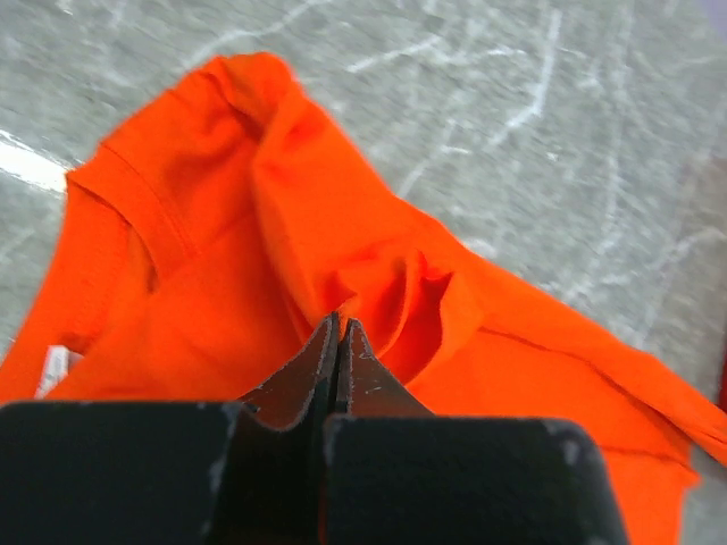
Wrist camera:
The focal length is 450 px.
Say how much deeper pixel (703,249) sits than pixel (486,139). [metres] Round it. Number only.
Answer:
0.17
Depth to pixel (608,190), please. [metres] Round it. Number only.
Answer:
0.41
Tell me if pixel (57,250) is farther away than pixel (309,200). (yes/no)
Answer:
No
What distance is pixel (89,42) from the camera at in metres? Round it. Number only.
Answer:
0.21
